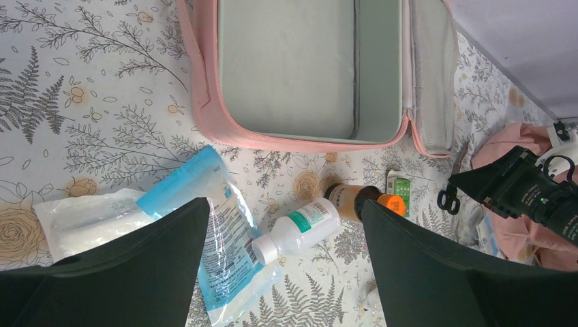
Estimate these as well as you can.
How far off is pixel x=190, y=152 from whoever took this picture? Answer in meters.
0.297 meters.
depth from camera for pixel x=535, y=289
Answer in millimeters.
46 millimeters.
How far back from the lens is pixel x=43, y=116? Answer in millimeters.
239 millimeters.
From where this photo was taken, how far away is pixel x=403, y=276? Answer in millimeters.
96 millimeters.
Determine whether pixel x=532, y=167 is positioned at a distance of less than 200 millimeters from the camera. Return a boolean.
False
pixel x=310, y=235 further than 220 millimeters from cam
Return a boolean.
True
